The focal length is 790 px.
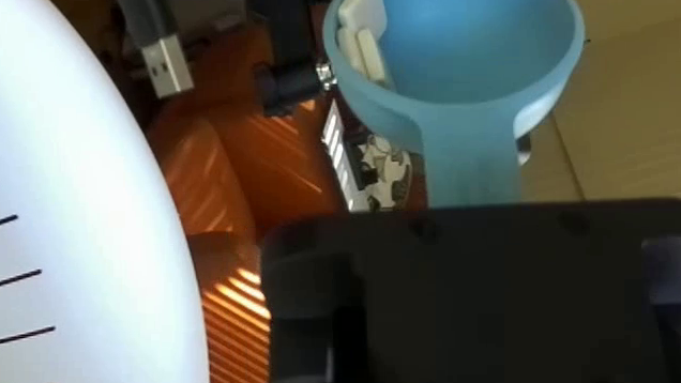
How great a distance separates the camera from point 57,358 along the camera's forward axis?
36.3 cm

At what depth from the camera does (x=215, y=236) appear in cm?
102.9

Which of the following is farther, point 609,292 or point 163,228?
point 163,228

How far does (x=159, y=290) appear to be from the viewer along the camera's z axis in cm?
37.0

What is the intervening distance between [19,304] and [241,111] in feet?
3.853

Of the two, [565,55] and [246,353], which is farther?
[246,353]

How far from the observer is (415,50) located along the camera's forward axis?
239 mm

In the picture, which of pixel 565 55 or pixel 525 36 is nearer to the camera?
pixel 565 55

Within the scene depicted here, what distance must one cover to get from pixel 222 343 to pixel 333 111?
2.311 feet

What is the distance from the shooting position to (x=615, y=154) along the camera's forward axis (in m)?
2.149

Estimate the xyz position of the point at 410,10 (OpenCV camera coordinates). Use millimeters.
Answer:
(21, -54, 241)

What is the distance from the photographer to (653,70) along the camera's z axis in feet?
7.978

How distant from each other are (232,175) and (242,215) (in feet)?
0.261

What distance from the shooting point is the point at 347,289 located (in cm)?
16.0

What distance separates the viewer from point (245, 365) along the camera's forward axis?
1024mm

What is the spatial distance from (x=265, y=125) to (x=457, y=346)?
4.499 feet

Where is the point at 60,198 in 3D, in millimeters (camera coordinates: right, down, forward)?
(-129, 4, 367)

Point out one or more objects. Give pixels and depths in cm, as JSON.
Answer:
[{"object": "colander", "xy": [124, 190], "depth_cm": 36.8}, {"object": "blue spoon", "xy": [479, 49], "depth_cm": 23.7}]
